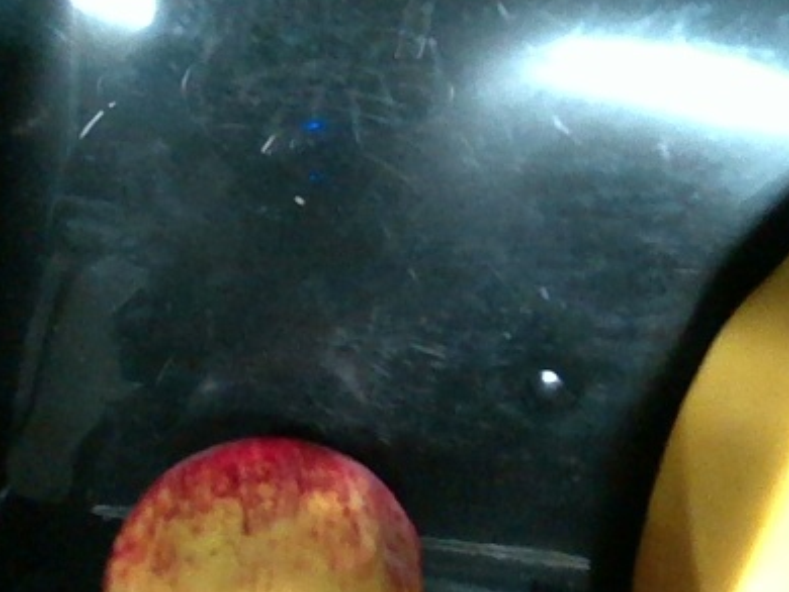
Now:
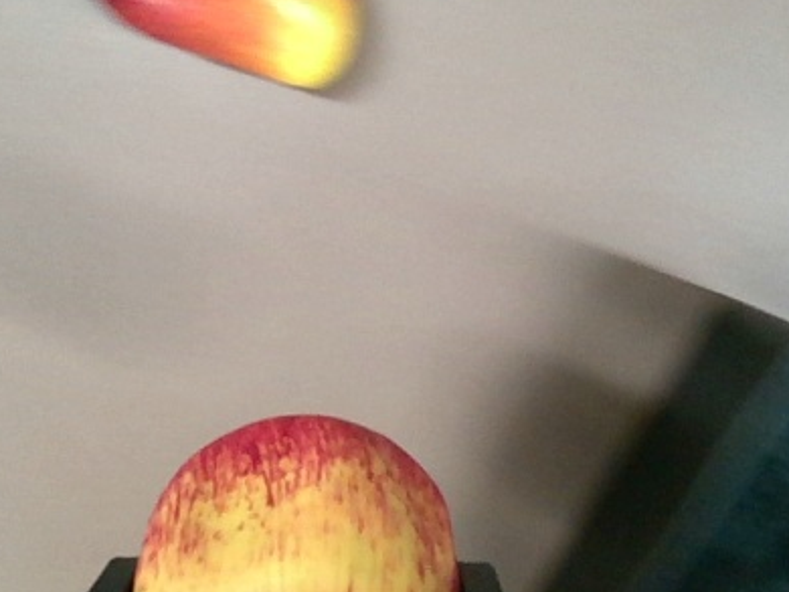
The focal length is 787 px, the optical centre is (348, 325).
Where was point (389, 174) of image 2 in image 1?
out of view
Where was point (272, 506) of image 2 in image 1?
moved
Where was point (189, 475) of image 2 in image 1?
moved
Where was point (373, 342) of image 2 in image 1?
out of view
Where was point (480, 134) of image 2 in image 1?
out of view
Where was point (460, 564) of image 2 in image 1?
on the gripper
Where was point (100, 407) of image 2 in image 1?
out of view
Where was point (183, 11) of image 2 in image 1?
out of view
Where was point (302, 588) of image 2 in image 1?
moved
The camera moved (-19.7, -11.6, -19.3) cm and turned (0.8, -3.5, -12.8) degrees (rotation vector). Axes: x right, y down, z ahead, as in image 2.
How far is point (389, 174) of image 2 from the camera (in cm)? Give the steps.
Same point in image 1: out of view, so can't triangulate
Depth by eye ≈ 34.5 cm
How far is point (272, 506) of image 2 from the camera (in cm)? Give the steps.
Same point in image 1: it moved, so can't triangulate
Depth by eye ≈ 14.2 cm
